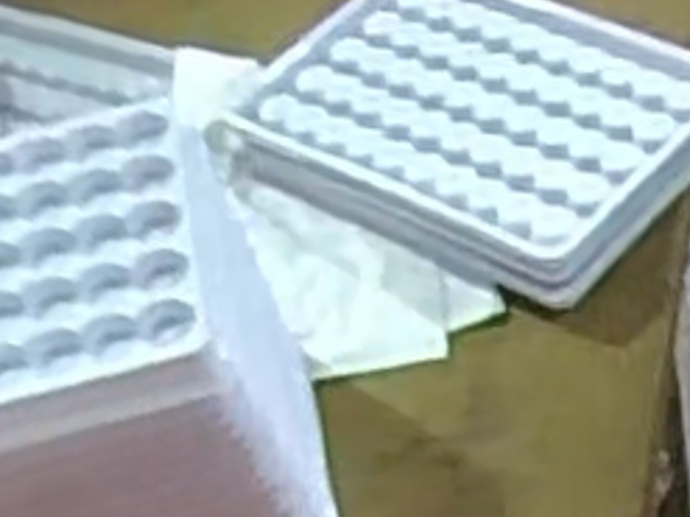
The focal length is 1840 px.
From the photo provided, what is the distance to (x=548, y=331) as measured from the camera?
0.492m

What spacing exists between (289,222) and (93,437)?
169mm

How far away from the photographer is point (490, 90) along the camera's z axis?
0.542 m

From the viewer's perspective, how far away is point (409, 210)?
51.5cm

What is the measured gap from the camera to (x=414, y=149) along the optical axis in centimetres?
52.9

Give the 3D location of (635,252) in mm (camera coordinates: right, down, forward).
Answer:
(79, -2, 499)

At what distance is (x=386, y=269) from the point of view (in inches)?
20.43

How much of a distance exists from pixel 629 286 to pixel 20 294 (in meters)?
0.174

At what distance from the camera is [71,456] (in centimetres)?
38.4

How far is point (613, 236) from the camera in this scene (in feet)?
1.626

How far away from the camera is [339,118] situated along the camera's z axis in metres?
0.542

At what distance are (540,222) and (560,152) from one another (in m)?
0.030

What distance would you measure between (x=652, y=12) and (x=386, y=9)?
8.9cm

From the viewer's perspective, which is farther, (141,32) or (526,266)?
(141,32)

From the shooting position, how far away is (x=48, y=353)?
38.5 centimetres

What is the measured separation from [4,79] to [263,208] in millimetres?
119

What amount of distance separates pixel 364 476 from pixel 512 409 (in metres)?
0.043

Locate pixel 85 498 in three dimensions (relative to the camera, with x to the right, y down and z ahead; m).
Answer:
(-0.054, 0.050, 0.393)

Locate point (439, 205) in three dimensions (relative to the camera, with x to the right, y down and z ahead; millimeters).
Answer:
(26, -15, 510)
